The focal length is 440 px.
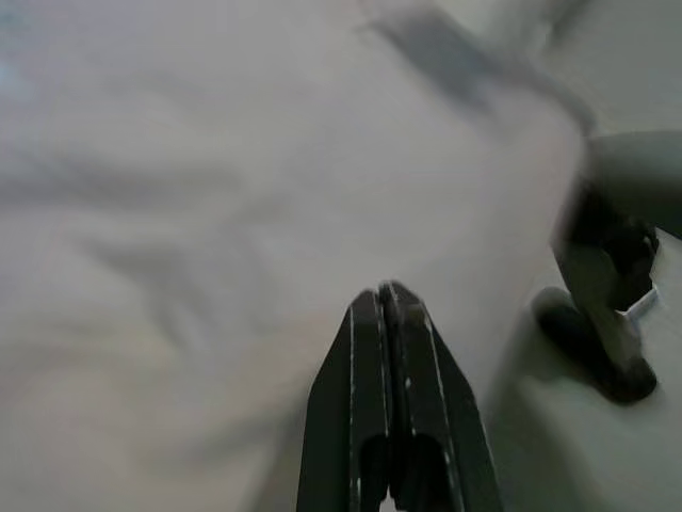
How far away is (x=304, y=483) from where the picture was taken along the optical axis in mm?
61

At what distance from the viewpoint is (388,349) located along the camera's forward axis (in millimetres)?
81

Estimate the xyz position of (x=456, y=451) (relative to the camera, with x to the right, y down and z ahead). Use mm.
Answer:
(17, 29, 64)

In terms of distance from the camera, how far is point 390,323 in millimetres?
86

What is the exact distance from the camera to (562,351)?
68.0 centimetres

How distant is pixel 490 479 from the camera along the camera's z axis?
61mm

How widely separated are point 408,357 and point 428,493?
21 millimetres

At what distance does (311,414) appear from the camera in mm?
70

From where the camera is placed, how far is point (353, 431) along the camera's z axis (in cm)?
6.7

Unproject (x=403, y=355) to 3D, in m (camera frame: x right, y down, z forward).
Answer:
(0.011, 0.017, 0.076)

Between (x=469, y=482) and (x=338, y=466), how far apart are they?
19mm

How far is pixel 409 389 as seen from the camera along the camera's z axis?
70 millimetres

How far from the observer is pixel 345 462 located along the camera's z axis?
0.208 feet

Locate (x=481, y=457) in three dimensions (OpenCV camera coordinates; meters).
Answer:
(0.021, 0.030, 0.064)
